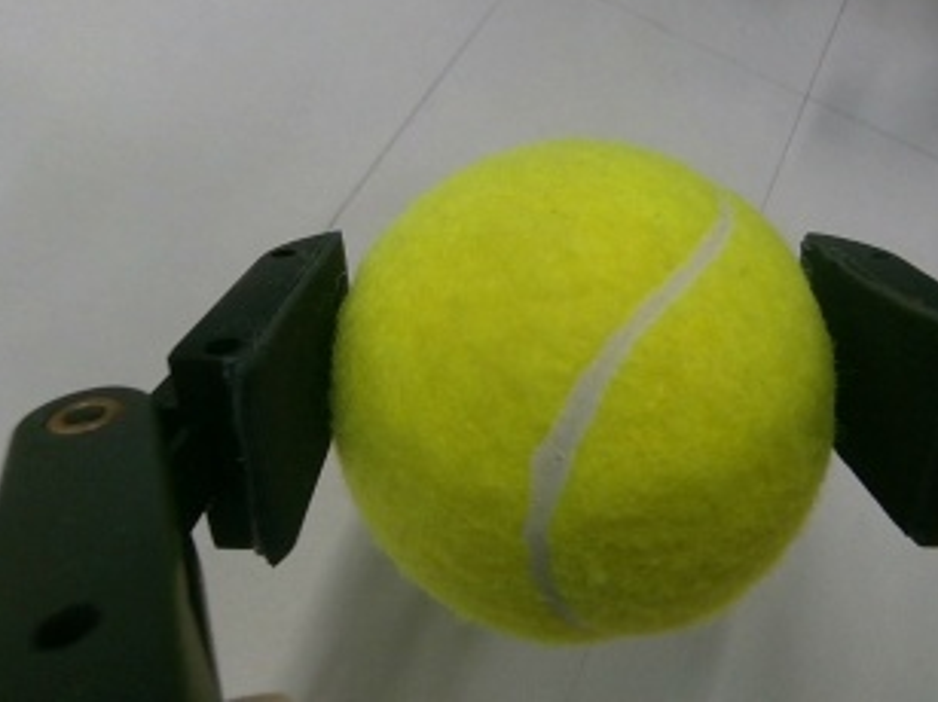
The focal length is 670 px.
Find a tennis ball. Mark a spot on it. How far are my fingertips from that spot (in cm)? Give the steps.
Where the fingertips would meet: at (557, 307), depth ≈ 10.8 cm
Tennis ball: at (585, 404), depth ≈ 7.4 cm
Ahead = object depth - fingertip depth = 7.4 - 10.8 = -3.4 cm
Right of the fingertips ≈ 0.2 cm
Down from the fingertips ≈ 1.2 cm
Straight-line distance = √(ahead² + right² + down²) = √((-3.4)² + 0.2² + 1.2²) = 3.6 cm
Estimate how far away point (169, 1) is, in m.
0.173
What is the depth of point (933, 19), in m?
0.217
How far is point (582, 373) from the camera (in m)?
0.074
